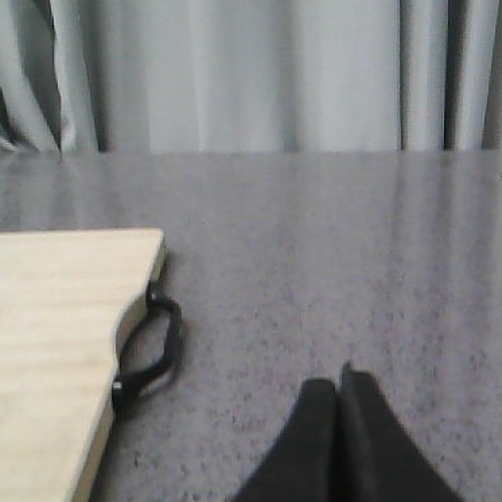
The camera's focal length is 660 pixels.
end effector tip to the black loop handle seen at [150, 347] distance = 0.246 meters
